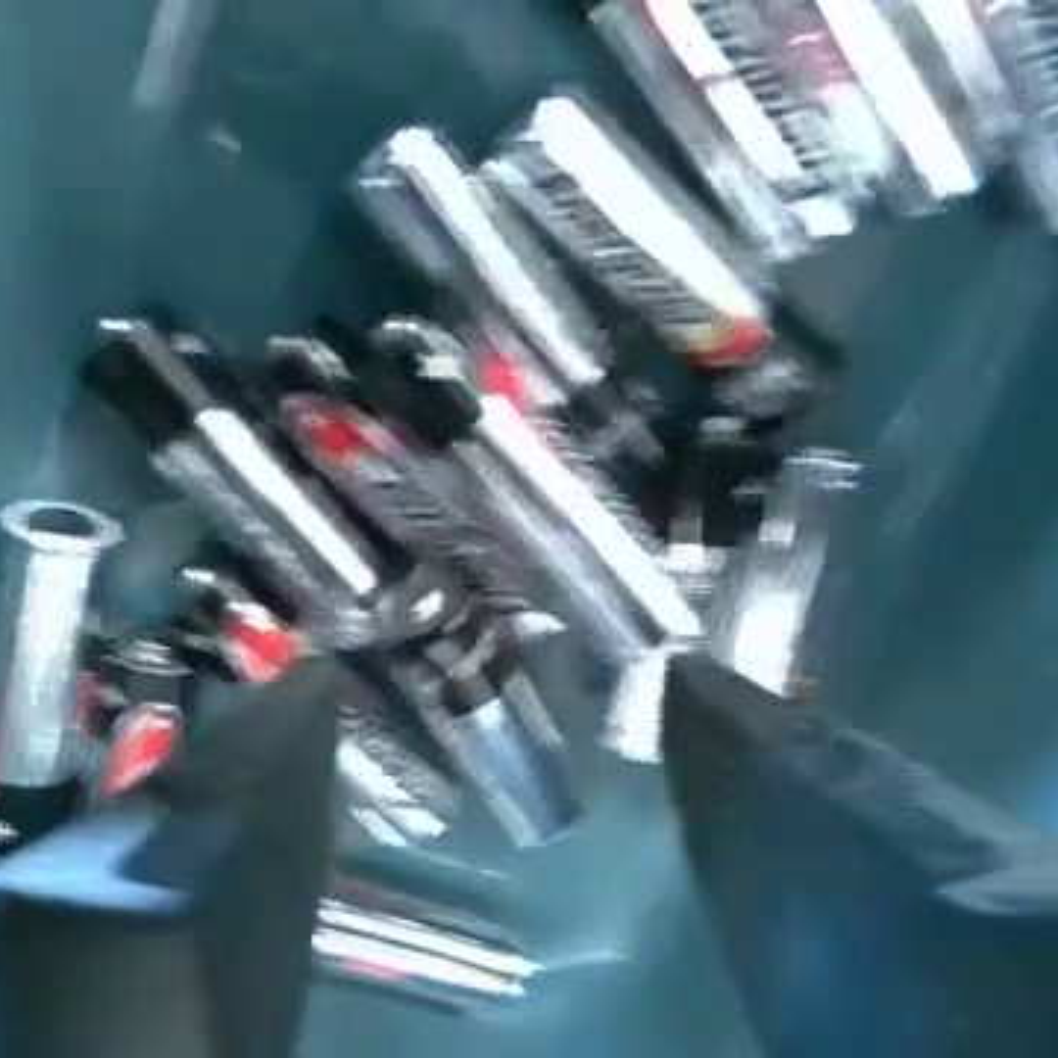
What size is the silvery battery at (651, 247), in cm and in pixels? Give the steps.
Real size ~ 4.1 cm
Edge pixels: (520, 123), (759, 349)
Size in pixels = sqrt((759 - 520)**2 + (349 - 123)**2) = 329 px
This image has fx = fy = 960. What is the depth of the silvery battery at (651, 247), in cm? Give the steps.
Depth = focal length * real size / size in pixels = 960 * 4.1 / 329 = 12.0 cm
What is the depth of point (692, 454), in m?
0.127
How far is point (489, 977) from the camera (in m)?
0.163
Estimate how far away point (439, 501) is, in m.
0.124
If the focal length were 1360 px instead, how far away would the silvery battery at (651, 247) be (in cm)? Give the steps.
Depth = focal length * real size / size in pixels = 1360 * 4.1 / 329 = 16.9 cm
